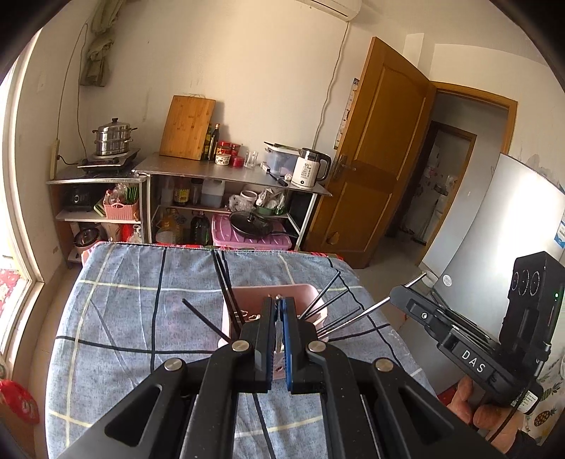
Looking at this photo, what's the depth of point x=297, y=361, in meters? Roughly 0.074 m
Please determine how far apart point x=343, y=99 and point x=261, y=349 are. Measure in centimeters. Roughly 189.7 cm
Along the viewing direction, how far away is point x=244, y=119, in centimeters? Roughly 134.5 cm
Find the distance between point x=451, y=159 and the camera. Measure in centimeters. Roughly 240.8 cm
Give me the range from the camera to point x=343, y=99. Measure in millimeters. Roughly 1412 mm
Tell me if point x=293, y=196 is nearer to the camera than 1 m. Nope
